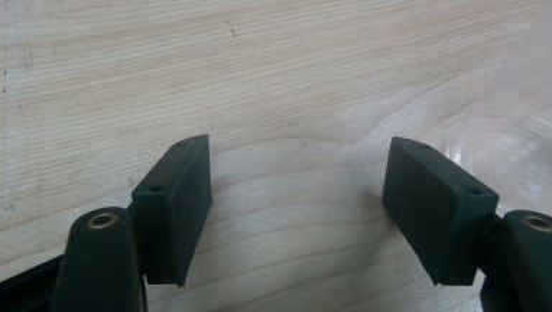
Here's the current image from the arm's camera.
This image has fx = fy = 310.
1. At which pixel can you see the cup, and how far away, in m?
519,156, 0.117m
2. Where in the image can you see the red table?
not visible
